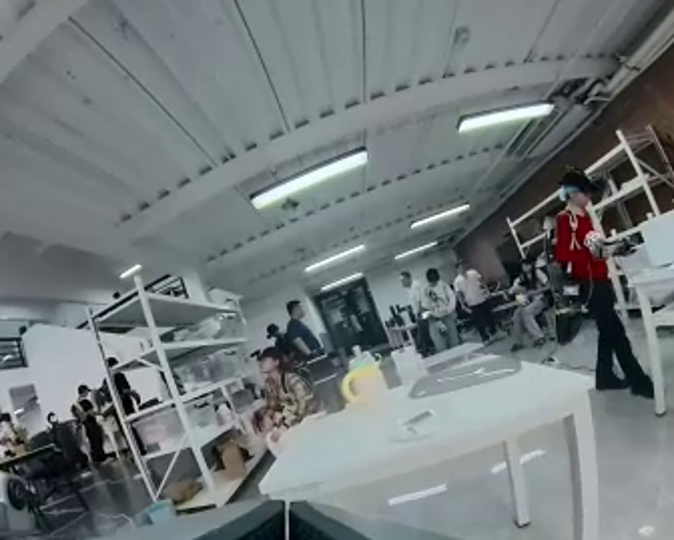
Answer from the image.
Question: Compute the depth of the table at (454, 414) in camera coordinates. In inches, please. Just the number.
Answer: 26.3

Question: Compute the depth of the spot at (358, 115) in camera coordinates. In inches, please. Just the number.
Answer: 110.1

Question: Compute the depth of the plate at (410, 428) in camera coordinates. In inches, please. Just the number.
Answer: 25.8

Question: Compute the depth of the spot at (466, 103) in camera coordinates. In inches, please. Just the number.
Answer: 120.6

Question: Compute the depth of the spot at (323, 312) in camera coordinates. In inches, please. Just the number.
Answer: 190.4

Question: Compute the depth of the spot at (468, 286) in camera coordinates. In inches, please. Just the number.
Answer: 178.0

